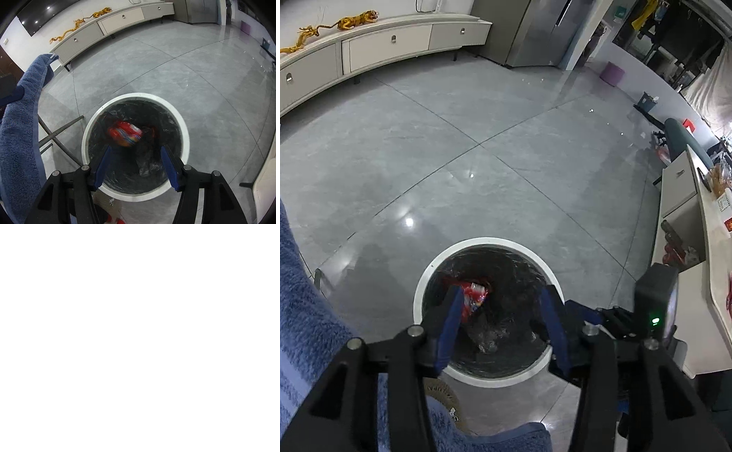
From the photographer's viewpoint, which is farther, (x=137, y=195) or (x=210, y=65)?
(x=210, y=65)

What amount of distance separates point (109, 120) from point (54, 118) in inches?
31.52

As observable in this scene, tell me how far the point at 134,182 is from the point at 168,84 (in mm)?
532

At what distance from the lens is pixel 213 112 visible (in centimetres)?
44.2

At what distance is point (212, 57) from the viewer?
22.95 inches

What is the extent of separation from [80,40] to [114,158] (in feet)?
4.21

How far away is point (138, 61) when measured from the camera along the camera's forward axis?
0.74 meters

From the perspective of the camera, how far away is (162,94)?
0.56 meters

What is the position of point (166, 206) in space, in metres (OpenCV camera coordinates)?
(0.130, 0.379, 0.334)

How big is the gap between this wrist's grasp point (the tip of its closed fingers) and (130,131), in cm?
18.0

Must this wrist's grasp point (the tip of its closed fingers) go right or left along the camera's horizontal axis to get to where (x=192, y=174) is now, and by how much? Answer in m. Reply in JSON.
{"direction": "right", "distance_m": 0.042}

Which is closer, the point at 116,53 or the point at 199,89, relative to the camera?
the point at 199,89

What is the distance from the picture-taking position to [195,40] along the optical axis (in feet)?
2.35

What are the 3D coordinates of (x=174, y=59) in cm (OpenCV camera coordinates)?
(28.5, -45.1, 65.6)

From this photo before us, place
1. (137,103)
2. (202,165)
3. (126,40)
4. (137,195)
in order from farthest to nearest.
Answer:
(126,40), (202,165), (137,103), (137,195)

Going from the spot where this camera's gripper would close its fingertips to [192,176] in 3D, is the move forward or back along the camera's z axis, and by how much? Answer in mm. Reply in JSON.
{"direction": "back", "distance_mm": 66}

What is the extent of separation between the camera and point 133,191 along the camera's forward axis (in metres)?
0.19

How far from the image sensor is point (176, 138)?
228 mm

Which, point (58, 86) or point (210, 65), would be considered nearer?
point (210, 65)

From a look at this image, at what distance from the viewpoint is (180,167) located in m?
0.08

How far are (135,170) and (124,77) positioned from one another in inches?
23.36

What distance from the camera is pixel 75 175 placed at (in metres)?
0.06

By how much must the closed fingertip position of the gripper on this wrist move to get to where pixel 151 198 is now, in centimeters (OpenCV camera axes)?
(2.8, 11.5, 3.4)

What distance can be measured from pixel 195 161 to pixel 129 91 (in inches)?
20.50

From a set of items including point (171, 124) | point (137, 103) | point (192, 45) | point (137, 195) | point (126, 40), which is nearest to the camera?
point (137, 195)

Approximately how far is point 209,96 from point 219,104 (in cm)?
7.7

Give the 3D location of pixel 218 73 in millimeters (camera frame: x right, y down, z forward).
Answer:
(570, -322, 517)
